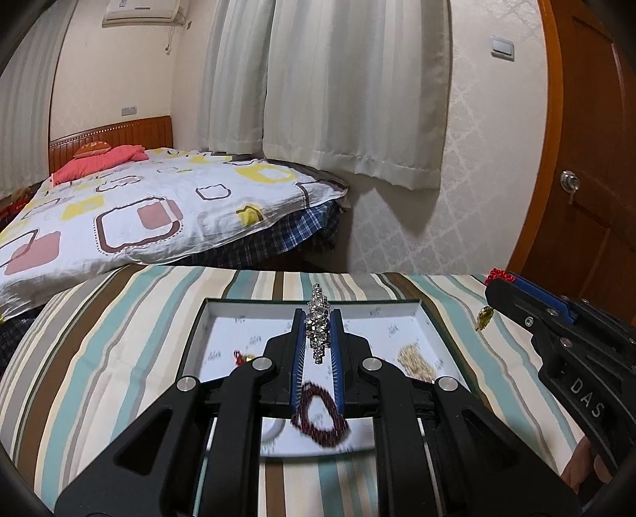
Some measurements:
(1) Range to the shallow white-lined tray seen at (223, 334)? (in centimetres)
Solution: 30.7 cm.
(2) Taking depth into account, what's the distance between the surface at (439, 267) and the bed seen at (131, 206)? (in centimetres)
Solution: 109.0 cm.
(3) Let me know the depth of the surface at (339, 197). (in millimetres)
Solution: 962 mm.
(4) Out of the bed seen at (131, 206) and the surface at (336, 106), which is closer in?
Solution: The bed seen at (131, 206).
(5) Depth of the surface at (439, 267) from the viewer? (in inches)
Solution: 34.7 in.
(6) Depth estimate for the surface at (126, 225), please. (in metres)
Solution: 0.500 m.
